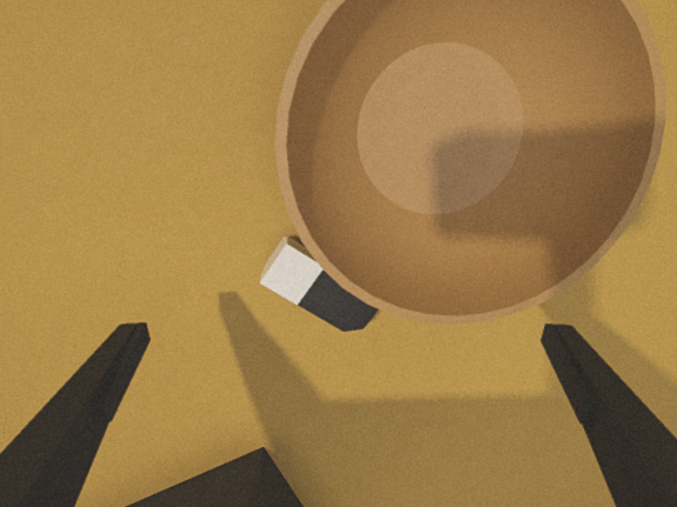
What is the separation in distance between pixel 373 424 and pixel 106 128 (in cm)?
15.4

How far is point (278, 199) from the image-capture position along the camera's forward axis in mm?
185

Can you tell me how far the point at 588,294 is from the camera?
206 mm

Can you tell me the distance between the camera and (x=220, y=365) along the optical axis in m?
0.206

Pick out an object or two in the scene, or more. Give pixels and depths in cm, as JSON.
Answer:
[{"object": "plug", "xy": [313, 287], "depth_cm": 17.8}, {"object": "bowl", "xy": [469, 138], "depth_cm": 17.8}]

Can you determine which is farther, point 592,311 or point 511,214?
point 592,311

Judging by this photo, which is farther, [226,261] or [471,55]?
[226,261]

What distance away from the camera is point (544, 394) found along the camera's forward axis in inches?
8.70

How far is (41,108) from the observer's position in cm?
17.0

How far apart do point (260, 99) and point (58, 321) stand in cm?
11.3

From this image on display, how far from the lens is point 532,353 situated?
0.701 ft

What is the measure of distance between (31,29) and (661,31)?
203mm

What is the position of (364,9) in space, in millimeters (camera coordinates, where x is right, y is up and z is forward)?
(7, 67, 144)

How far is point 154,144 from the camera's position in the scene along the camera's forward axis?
176mm

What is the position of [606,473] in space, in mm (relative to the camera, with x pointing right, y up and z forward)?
(58, -48, 112)

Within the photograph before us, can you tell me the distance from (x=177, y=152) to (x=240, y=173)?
2.2 centimetres

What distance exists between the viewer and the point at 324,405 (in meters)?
0.216

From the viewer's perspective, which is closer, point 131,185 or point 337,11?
point 337,11
